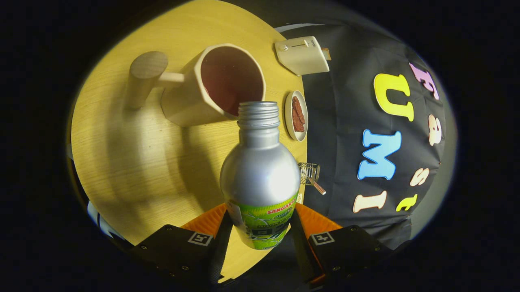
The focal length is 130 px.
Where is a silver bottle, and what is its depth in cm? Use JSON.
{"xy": [261, 170], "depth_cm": 7.9}
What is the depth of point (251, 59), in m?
0.10
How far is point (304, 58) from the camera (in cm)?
30.5
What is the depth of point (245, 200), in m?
0.08
